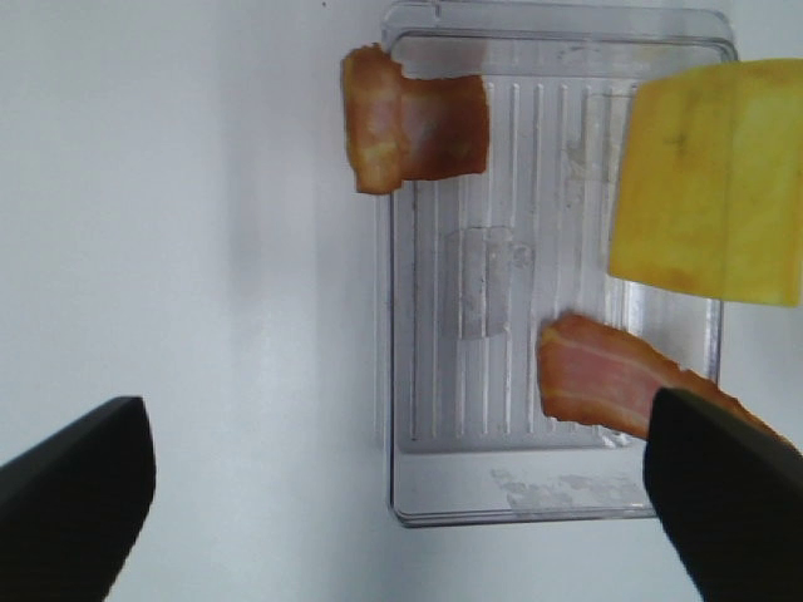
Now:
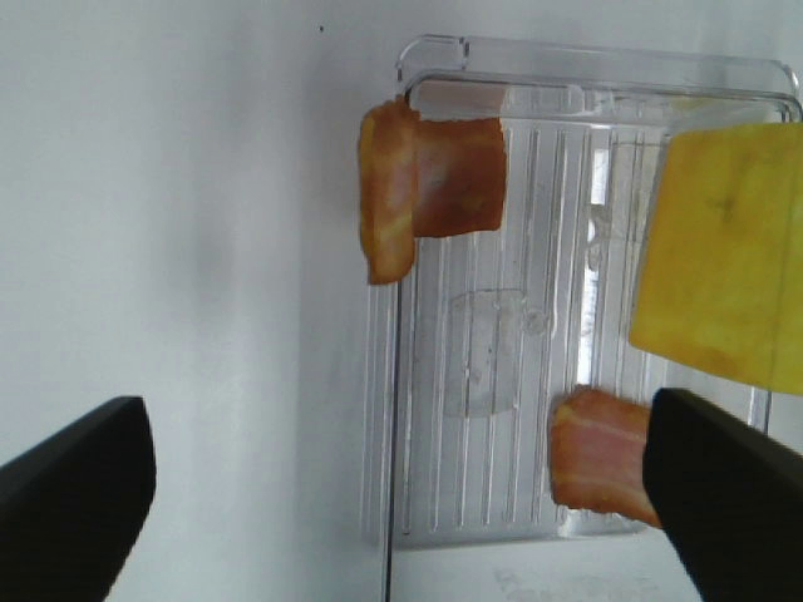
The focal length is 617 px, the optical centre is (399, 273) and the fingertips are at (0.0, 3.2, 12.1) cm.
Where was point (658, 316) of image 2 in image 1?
[629, 246]
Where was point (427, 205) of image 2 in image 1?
[419, 152]
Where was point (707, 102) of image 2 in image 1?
[657, 50]
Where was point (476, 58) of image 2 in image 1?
[447, 17]
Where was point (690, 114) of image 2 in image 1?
[649, 65]
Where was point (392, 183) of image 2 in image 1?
[373, 114]
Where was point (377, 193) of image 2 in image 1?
[359, 119]
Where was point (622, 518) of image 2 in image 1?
[606, 429]
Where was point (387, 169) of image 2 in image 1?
[367, 101]
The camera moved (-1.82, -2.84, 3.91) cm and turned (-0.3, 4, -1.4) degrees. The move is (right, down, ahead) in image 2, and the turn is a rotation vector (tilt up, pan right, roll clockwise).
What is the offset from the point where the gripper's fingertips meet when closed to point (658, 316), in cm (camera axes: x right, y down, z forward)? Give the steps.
Match in image 1: (629, 246)
Lens distortion: small
With the camera's turn undone = (629, 246) rotated by (0.3, -4, 1.4) degrees = (582, 248)
Parallax in x = 582 - 658 = -76 px
Pixels from centre = 582 - 399 = 183 px
Depth = (focal length * move right - pixels from centre * move ahead) / parallax = (617 * (-1.82) - 183 * 3.91) / (-76) = (-1122.94 - 715.53) / (-76) = -1838.47 / (-76) = 24.2 cm
Right of the camera = (x - centre x) * depth / focal length = (658 - 399) * 24.2 / 617 = 10.2 cm
Down from the camera = (y - centre y) * depth / focal length = (316 - 273) * 24.2 / 617 = 1.7 cm
Offset = (right, down, depth) - fingertips = (10.2, 1.7, 24.2) - (0.0, 3.2, 12.1) = (10.2, -1.5, 12.1) cm
Would closing now pinch that exact spot? no
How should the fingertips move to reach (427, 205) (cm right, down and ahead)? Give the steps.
Match in image 1: (419, 152)
Lens distortion: small
With the camera's turn undone = (419, 152) rotated by (0.3, -4, 1.4) degrees = (379, 149)
Parallax in y = 149 - 205 = -56 px
Pixels from centre = 149 - 273 = -124 px
Depth = (focal length * move down - pixels from centre * move ahead) / parallax = (617 * (-2.84) - (-124) * 3.91) / (-56) = (-1752.28 - (-484.84)) / (-56) = -1267.44 / (-56) = 22.6 cm
Right of the camera = (x - centre x) * depth / focal length = (427 - 399) * 22.6 / 617 = 1.0 cm
Down from the camera = (y - centre y) * depth / focal length = (205 - 273) * 22.6 / 617 = -2.5 cm
Offset = (right, down, depth) - fingertips = (1.0, -2.5, 22.6) - (0.0, 3.2, 12.1) = (1.0, -5.7, 10.5) cm
Would closing now pinch that exact spot? no
